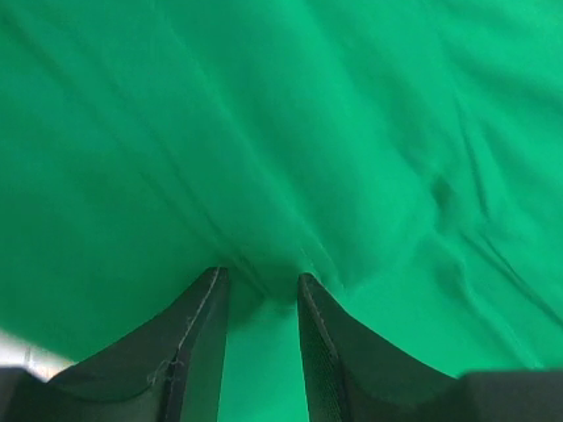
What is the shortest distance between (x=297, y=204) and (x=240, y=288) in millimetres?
35

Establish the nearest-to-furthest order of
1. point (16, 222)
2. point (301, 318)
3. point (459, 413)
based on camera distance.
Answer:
point (459, 413) < point (301, 318) < point (16, 222)

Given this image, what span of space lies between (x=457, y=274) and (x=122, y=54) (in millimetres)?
144

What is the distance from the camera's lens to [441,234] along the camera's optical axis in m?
0.200

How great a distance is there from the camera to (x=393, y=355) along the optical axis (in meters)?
0.086

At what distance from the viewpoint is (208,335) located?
0.106 metres

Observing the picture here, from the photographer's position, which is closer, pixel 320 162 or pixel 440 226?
pixel 320 162

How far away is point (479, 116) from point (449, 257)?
54 mm

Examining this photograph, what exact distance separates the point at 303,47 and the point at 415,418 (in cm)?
14.0

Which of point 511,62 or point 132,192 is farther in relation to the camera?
point 511,62

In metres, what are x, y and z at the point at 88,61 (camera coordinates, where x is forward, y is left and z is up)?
(0.147, 0.056, 0.043)

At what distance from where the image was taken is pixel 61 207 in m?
0.156

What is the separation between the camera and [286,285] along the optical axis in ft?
0.581

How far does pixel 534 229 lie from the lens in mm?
215

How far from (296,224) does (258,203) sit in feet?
0.051

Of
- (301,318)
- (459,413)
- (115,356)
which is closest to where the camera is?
(459,413)

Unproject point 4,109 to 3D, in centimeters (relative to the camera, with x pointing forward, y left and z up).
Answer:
(14.6, 8.0, 2.9)

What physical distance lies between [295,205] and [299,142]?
2.1 cm

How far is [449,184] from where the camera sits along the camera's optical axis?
0.194 metres

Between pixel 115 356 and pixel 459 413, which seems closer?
pixel 459 413

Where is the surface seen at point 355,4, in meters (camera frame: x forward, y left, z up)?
(0.171, -0.024, 0.068)

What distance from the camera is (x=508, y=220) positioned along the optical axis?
0.680ft

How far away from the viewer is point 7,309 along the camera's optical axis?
15.7 centimetres
